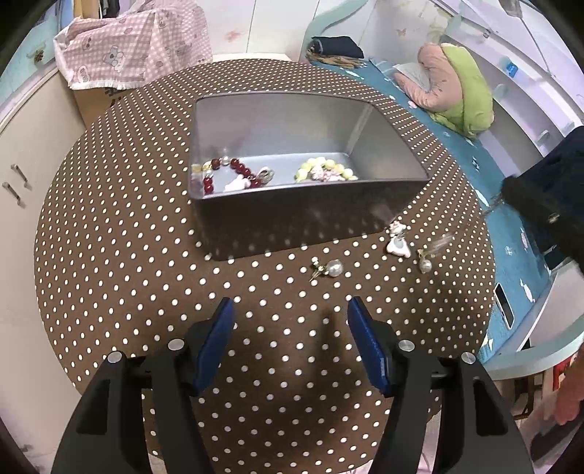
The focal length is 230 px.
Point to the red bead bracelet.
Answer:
(234, 173)

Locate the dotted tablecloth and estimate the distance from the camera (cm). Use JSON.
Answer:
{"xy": [146, 255], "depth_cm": 13.7}

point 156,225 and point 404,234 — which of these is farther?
point 404,234

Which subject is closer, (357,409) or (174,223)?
(357,409)

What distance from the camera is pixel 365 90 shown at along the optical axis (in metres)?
0.33

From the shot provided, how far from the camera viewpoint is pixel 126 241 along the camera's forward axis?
0.453 feet

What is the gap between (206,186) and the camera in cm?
16.2

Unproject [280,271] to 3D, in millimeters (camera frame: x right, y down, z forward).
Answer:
(-8, 18, 152)

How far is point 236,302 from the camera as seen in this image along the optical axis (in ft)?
0.45

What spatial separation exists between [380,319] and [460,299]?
0.321ft

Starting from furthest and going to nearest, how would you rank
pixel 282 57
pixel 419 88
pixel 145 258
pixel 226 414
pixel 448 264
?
pixel 282 57
pixel 419 88
pixel 448 264
pixel 145 258
pixel 226 414

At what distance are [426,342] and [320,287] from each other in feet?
0.33

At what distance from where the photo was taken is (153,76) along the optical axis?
506 mm

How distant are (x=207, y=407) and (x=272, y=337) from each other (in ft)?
0.21

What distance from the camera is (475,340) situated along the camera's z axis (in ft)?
0.50

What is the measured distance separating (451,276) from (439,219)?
65 mm

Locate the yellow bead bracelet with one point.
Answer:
(327, 170)

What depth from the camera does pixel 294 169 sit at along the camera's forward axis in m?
0.19

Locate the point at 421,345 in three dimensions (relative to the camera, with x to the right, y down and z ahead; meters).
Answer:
(0.100, 0.079, 0.143)

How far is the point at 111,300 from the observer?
11.7cm
